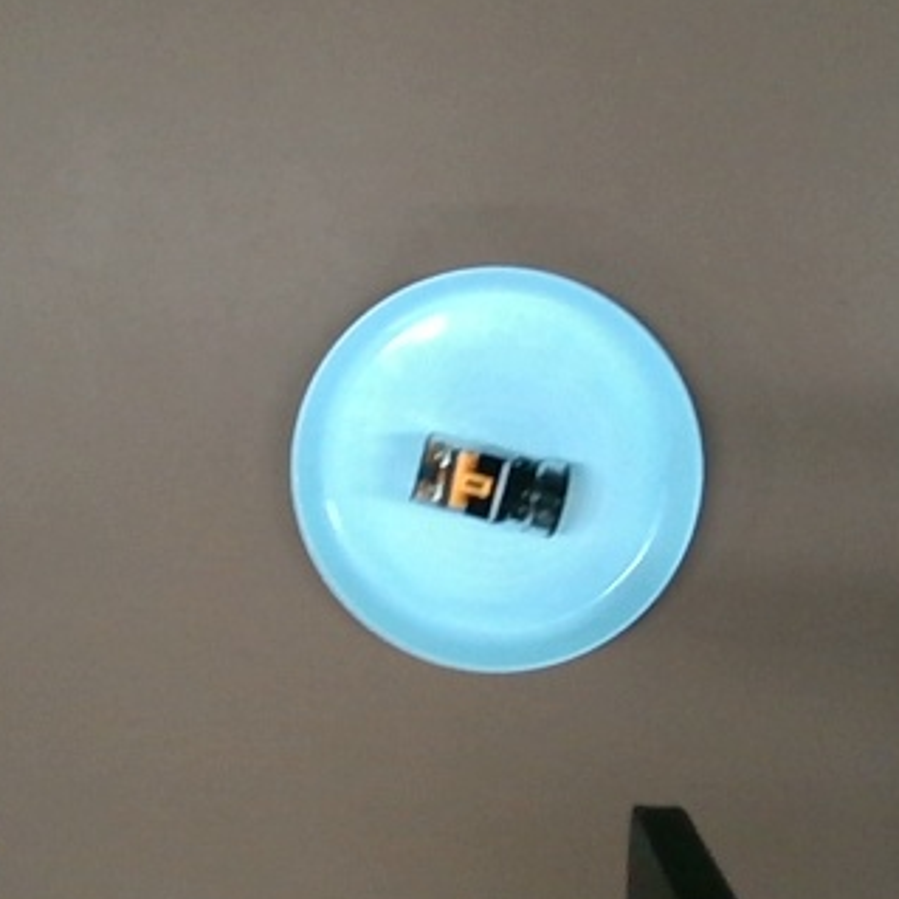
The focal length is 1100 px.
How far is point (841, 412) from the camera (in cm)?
48.6
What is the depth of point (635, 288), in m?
0.49
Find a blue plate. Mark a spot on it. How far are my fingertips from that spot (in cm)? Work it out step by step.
Where the fingertips would meet: pixel (306, 864), depth ≈ 16.4 cm
Blue plate: pixel (519, 362), depth ≈ 50.1 cm
Ahead = object depth − fingertip depth = 50.1 − 16.4 = 33.7 cm
Right of the fingertips ≈ 7.7 cm
Down from the fingertips ≈ -10.3 cm
Distance = √(ahead² + right² + down²) = √(33.7² + 7.7² + (-10.3)²) = 36.1 cm
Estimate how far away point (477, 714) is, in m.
0.53
